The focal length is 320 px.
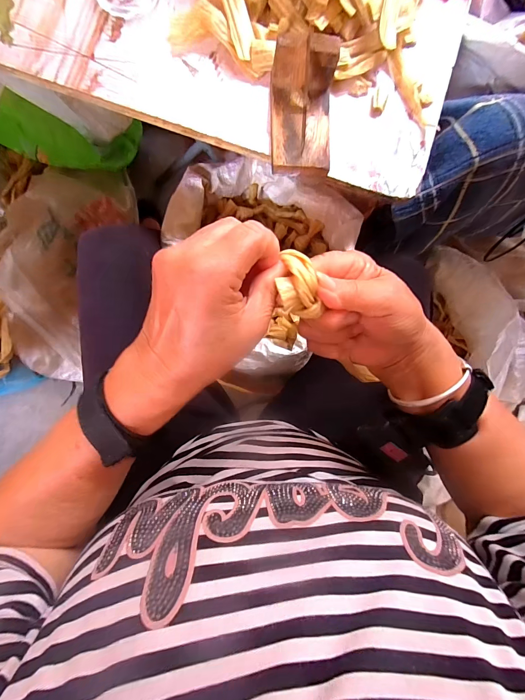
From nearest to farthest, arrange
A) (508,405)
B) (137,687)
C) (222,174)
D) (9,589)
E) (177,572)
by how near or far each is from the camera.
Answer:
1. (137,687)
2. (177,572)
3. (9,589)
4. (222,174)
5. (508,405)

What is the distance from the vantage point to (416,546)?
0.616ft

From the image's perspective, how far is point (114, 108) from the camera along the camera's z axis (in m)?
0.34

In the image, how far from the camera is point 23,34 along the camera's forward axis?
1.078 ft

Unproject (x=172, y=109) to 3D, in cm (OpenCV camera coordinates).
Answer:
(-9.7, -25.8, 33.9)

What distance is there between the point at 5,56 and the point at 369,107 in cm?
38.9

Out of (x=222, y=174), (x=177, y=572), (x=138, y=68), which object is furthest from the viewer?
(x=222, y=174)

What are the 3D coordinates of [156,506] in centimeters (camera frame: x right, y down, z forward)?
(-7.1, 10.4, 21.0)

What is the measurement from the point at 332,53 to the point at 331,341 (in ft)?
0.93

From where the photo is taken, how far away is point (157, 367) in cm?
19.0

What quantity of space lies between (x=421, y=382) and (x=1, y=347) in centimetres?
83.8

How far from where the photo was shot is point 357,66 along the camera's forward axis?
0.35 meters

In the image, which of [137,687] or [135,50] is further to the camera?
[135,50]

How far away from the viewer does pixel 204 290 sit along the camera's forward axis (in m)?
0.16

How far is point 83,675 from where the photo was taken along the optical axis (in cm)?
13.5

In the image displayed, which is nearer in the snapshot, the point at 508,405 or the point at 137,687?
the point at 137,687

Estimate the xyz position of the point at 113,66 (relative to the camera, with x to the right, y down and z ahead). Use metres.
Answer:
(-0.159, -0.302, 0.336)

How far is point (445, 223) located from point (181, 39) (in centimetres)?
40.5

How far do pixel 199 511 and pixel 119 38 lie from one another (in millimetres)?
471

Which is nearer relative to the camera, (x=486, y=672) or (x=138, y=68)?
(x=486, y=672)

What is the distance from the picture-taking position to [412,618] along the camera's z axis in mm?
155

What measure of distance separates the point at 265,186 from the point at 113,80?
222mm

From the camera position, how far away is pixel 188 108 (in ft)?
1.12
